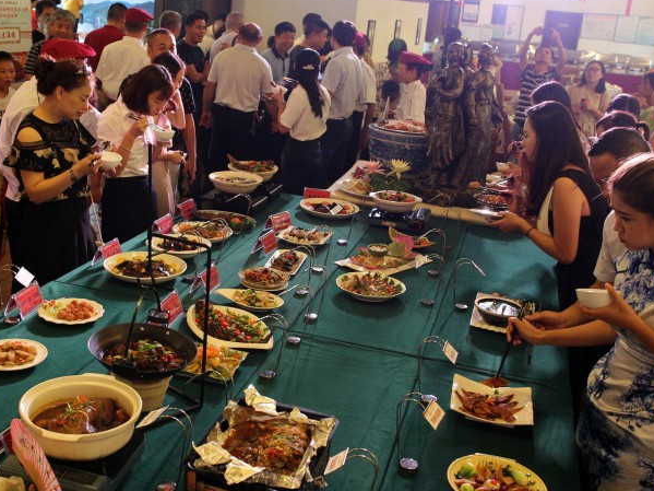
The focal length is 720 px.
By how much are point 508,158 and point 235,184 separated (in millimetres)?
2963

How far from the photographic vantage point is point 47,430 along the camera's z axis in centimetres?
151

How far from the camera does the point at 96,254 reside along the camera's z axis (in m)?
2.91

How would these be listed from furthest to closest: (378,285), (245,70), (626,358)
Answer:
(245,70) → (378,285) → (626,358)

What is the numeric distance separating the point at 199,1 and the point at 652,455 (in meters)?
7.05

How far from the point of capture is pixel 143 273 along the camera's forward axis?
2705 millimetres

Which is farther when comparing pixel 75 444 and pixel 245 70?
pixel 245 70

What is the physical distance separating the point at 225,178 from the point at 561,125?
1958mm

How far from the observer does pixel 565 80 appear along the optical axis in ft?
30.6

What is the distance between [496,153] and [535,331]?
422 centimetres

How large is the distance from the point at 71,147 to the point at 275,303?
1053 millimetres

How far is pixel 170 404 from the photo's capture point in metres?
1.96

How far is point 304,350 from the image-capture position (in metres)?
2.40

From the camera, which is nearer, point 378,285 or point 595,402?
point 595,402

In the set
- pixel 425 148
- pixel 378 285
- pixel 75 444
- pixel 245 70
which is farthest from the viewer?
pixel 245 70

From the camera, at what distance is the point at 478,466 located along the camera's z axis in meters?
1.85

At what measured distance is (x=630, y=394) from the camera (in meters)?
1.97

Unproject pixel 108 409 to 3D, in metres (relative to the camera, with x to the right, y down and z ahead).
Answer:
(-0.50, 0.38, 1.62)

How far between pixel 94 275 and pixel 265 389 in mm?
1035

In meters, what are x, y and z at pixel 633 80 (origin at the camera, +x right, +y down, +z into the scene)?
(4.70, -2.55, 11.53)

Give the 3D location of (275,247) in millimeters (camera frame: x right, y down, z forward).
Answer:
(-236, 9, 3235)

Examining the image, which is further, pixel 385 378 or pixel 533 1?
pixel 533 1

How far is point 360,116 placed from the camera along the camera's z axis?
21.3ft
